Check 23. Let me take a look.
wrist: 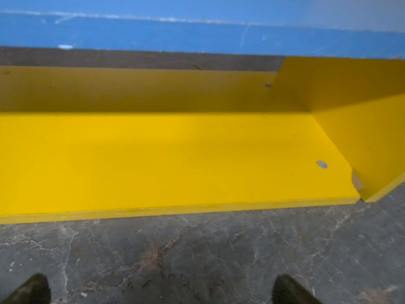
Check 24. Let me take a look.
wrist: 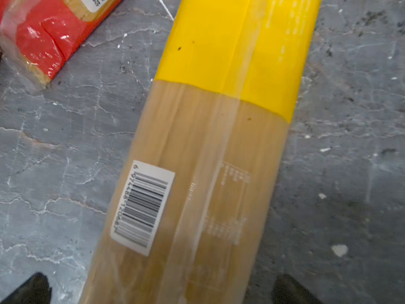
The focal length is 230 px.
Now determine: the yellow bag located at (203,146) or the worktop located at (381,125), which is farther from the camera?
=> The worktop
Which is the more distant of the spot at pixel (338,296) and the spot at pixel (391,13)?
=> The spot at pixel (391,13)
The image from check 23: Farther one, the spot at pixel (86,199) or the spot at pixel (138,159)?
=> The spot at pixel (138,159)
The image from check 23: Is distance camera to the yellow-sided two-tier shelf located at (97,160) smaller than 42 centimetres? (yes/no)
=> Yes
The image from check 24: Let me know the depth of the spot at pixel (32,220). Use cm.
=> 13.2 centimetres
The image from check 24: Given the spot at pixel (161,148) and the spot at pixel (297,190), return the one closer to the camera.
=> The spot at pixel (161,148)
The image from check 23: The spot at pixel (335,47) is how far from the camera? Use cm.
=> 11.2 centimetres
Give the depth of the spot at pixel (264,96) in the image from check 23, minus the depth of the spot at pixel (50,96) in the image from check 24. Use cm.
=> 16.0 centimetres
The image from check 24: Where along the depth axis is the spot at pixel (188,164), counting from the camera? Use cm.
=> 11.4 centimetres
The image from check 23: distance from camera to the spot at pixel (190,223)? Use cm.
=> 19.2 centimetres
